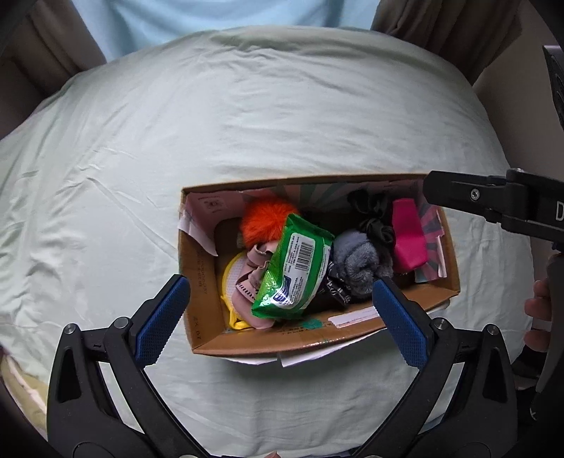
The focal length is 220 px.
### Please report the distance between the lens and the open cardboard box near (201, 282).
22.5 centimeters.

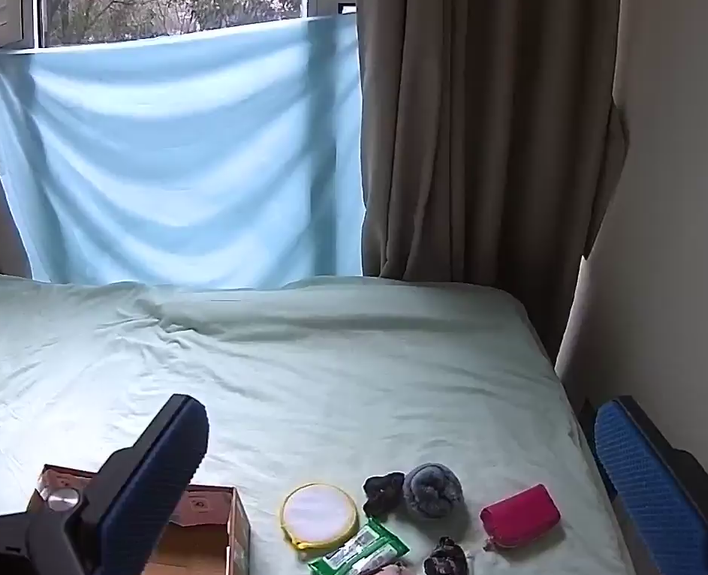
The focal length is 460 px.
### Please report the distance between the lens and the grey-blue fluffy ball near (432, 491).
56.3 centimeters.

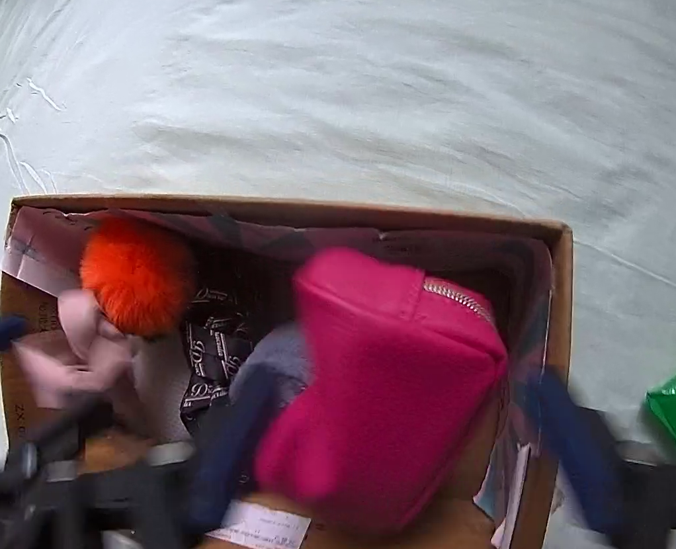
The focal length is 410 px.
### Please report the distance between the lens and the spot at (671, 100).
18.6 centimeters.

